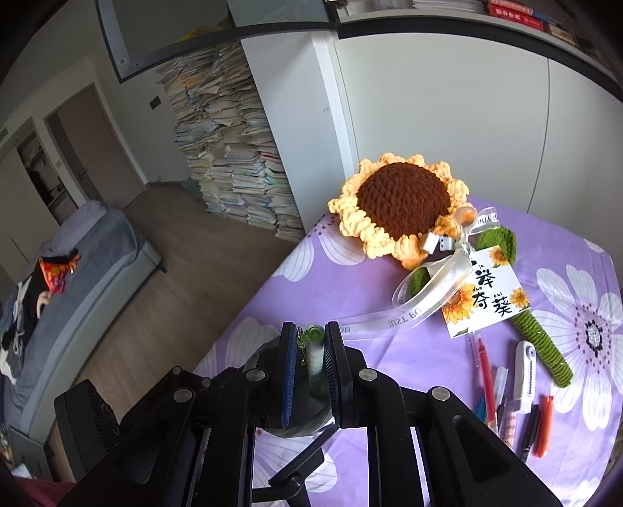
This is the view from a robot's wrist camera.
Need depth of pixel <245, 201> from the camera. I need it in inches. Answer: 48 inches
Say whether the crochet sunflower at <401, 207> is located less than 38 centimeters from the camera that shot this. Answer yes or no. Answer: yes
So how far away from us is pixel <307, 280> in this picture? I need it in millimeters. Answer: 312 millimeters
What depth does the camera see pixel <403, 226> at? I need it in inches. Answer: 11 inches
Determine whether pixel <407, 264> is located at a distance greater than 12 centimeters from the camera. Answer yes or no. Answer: yes
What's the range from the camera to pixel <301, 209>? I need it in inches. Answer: 35 inches
